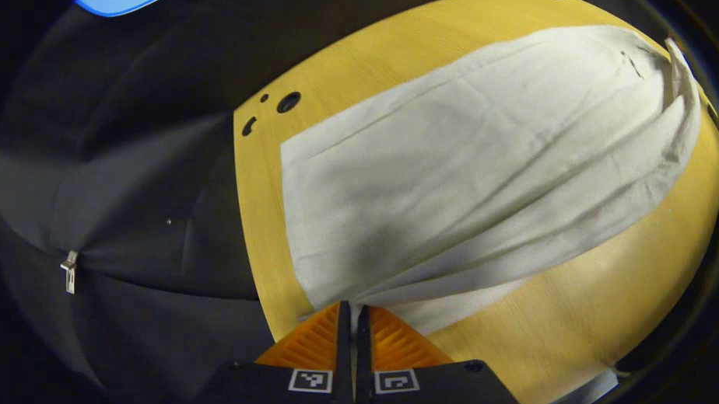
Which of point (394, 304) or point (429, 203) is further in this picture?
point (429, 203)

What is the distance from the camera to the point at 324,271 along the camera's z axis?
0.248 metres

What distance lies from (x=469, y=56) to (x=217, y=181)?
2.034 ft

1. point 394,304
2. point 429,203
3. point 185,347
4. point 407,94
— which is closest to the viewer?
point 394,304

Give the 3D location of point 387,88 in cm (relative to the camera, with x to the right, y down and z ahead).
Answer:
(4.2, -19.3, 33.8)

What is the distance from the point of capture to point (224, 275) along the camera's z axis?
21.11 inches

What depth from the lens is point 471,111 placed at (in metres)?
0.252

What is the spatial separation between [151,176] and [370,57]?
543 mm

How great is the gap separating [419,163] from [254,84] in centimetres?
47.1

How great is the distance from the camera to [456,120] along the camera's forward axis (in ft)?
0.843

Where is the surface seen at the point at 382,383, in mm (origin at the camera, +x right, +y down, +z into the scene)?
(8, 68, 61)

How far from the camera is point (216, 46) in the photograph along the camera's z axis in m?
0.317

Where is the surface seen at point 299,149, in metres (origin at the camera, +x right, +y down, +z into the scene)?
(-0.087, -0.087, 0.348)

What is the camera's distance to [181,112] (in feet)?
1.370

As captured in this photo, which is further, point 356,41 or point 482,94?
point 356,41

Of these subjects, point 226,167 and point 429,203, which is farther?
point 226,167

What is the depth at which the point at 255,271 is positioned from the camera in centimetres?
29.1

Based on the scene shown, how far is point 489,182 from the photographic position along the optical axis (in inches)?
8.28

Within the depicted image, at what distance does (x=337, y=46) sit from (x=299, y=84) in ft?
0.500

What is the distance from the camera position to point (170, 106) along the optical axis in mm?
376

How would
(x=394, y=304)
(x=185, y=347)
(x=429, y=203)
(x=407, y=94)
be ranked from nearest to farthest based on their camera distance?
(x=394, y=304)
(x=429, y=203)
(x=407, y=94)
(x=185, y=347)

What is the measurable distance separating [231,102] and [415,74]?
0.437 meters

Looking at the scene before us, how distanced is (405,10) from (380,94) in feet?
1.290
